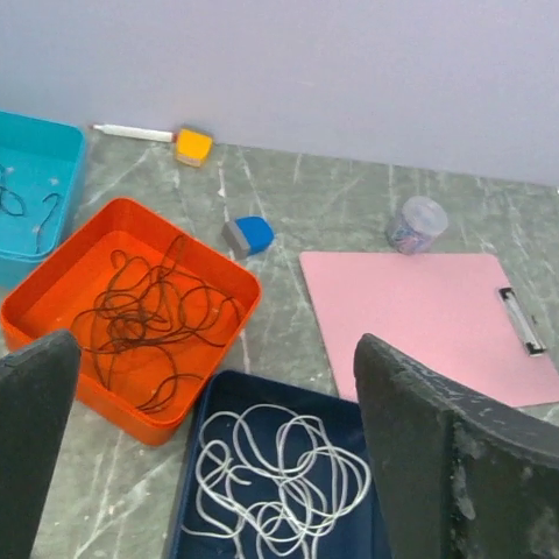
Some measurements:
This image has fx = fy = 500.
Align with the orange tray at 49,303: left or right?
left
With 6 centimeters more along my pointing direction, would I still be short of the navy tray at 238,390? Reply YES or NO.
YES
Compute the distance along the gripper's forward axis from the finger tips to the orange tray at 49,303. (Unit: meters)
roughly 0.213 meters
